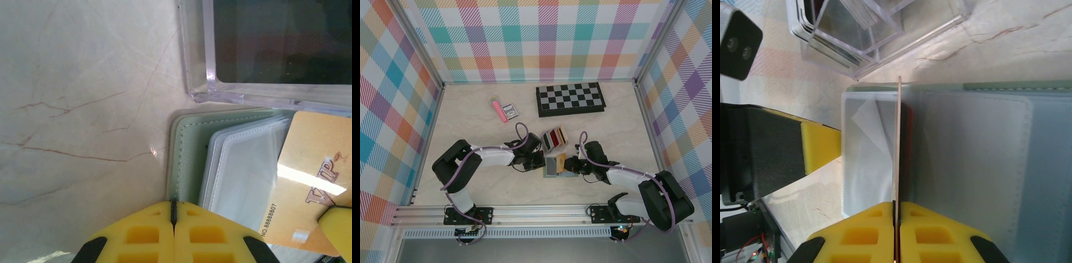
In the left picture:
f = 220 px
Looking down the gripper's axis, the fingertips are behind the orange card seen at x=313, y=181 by 1 inch.
